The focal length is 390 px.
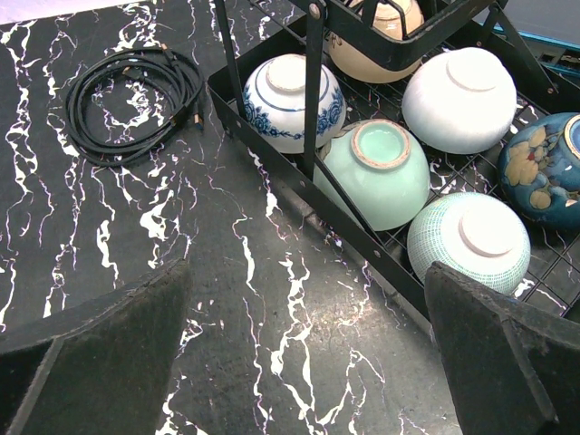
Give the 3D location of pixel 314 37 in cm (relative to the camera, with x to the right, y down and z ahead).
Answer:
(1.4, -9.7, 21.2)

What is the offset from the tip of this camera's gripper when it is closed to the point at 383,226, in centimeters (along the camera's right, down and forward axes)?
(8.3, -1.1, 22.0)

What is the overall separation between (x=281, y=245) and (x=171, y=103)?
225 mm

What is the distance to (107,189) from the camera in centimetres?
44.1

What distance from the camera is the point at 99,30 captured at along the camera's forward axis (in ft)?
1.78

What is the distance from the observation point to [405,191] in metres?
0.35

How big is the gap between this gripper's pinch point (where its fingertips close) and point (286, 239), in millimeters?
259

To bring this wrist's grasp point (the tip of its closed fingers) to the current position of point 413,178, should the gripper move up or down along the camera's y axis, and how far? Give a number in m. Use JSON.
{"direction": "up", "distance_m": 0.054}

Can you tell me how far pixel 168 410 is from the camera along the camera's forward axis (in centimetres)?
34.8

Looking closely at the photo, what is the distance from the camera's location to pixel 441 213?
34.2cm

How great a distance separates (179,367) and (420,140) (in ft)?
1.09

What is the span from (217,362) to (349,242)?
0.543ft

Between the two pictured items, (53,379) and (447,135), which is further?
(447,135)

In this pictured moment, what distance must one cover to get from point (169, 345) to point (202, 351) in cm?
25.4

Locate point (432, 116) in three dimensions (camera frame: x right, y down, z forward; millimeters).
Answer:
(145, -103, 390)

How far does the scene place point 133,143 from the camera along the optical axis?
457 mm

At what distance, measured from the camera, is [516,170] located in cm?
36.6

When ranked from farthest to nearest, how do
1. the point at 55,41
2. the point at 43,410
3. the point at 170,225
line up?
the point at 55,41 → the point at 170,225 → the point at 43,410

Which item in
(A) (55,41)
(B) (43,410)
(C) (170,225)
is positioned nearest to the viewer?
(B) (43,410)

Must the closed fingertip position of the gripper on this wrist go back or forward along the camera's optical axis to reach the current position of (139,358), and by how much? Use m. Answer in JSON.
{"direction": "back", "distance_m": 0.042}

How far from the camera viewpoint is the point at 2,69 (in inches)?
20.48

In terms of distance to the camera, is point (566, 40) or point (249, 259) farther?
point (566, 40)

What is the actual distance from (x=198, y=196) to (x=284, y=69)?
0.16 meters

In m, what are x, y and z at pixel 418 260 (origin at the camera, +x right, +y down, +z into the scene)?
(0.117, 0.039, 0.351)

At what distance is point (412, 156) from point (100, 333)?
318 mm

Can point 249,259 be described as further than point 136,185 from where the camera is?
No

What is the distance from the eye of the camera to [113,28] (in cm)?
54.4
